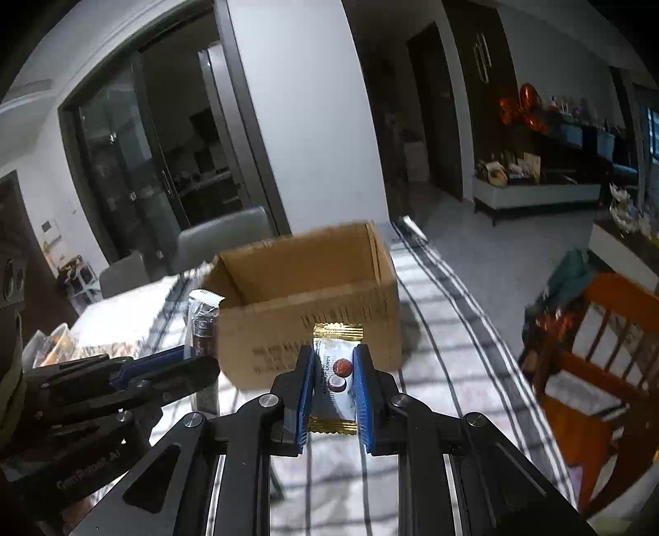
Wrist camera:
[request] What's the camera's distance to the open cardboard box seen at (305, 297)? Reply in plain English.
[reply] The camera is separated from the open cardboard box seen at (305, 297) by 0.231 m.
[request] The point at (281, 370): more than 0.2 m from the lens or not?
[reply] Yes
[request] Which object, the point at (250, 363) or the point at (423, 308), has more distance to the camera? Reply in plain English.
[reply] Comparing the point at (250, 363) with the point at (423, 308), the object at greater depth is the point at (423, 308).
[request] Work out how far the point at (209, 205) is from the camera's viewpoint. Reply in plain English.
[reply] Seen from the camera, the point at (209, 205) lies at a depth of 3.146 m.
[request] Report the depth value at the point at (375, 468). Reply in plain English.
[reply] The camera is separated from the point at (375, 468) by 0.218 m.
